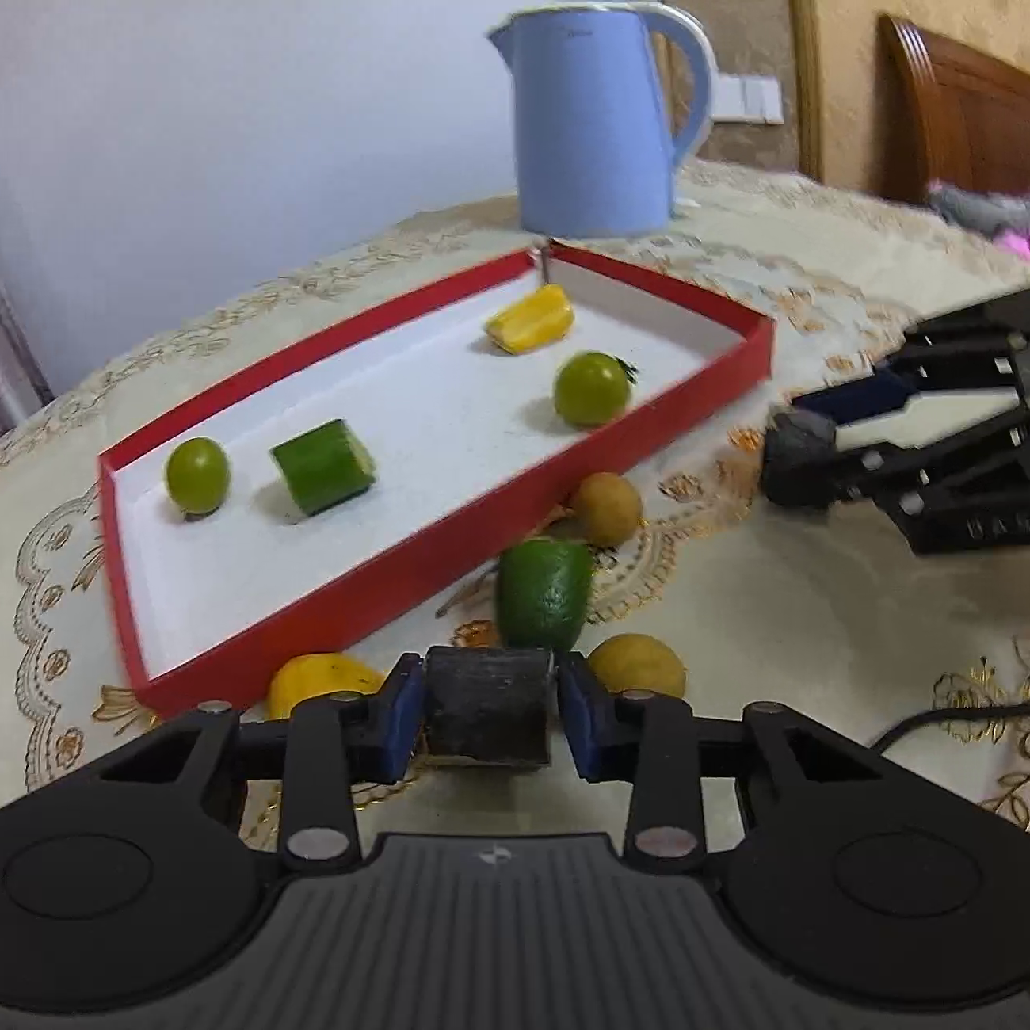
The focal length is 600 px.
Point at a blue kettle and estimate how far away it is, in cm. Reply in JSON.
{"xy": [597, 155], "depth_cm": 44.4}
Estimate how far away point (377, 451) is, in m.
0.280
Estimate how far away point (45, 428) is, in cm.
39.1
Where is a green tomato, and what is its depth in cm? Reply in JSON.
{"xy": [196, 474], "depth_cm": 24.7}
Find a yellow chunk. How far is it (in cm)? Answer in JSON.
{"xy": [539, 319], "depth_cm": 32.0}
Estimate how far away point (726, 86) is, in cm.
78.3
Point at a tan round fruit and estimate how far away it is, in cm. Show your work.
Location: (606, 502)
Endpoints: (593, 473), (623, 543)
Span in pixels = √((623 - 593)² + (543 - 473)²) = 76 px
Actual span ≈ 2.7 cm
Distance = focal length · actual span / span in pixels = 600 · 2.7 / 76 = 21.3 cm
